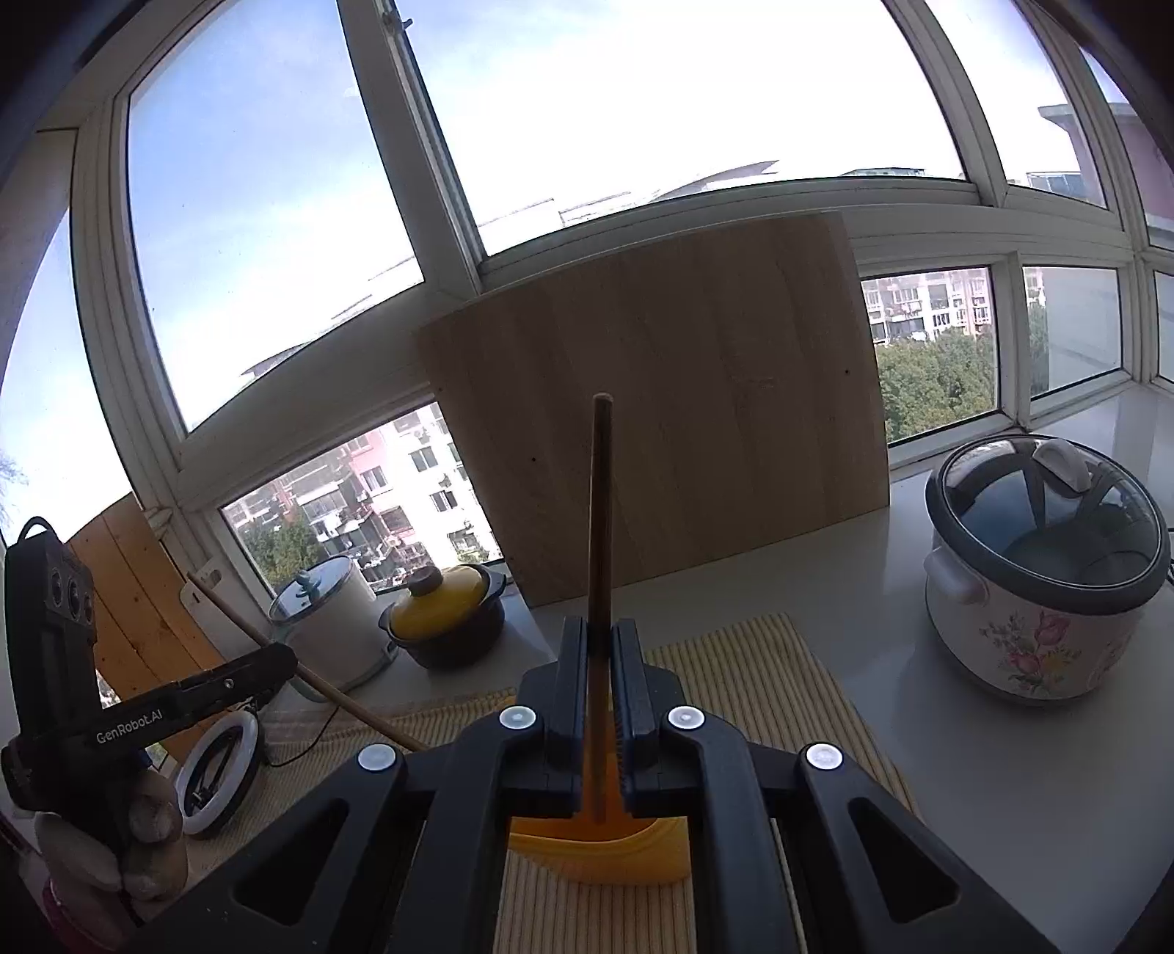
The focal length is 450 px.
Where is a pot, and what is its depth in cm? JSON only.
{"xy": [450, 617], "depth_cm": 53.2}
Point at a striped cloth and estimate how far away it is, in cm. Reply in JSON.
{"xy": [752, 674], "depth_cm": 40.7}
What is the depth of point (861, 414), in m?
0.506
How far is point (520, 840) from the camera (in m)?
0.194
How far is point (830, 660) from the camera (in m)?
0.388
